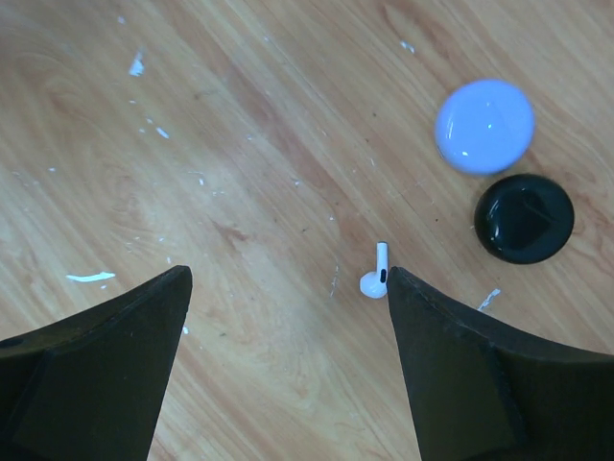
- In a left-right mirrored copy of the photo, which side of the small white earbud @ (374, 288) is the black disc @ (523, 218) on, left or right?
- Left.
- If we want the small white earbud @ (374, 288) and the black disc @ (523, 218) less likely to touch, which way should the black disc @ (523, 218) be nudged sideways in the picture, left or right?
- Right.
